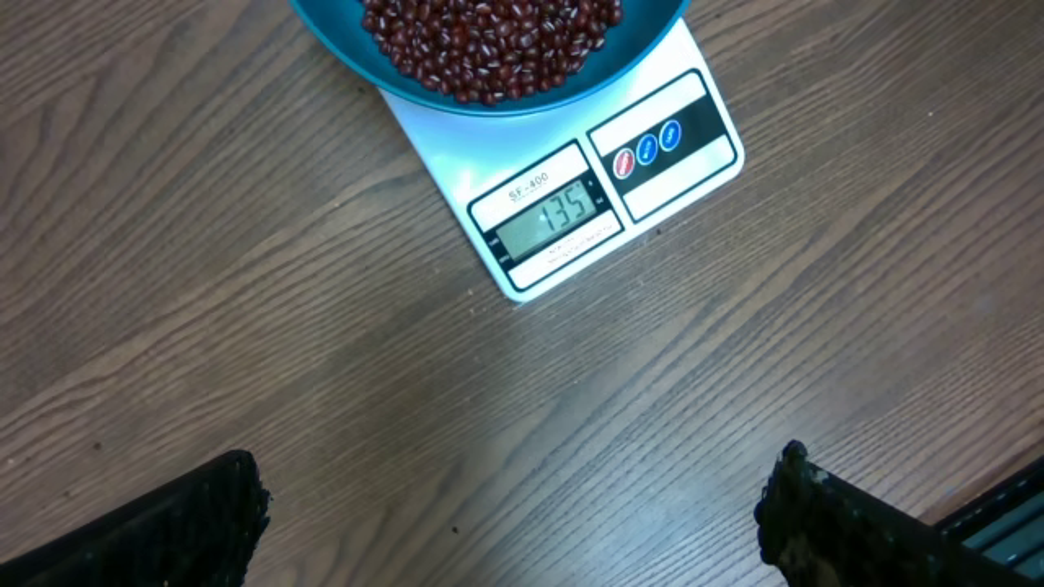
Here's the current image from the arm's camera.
Edge to edge, the display at (557,214) spans 0.02 metres.
At full length, the display at (557,214) measures close to 0.05 metres.
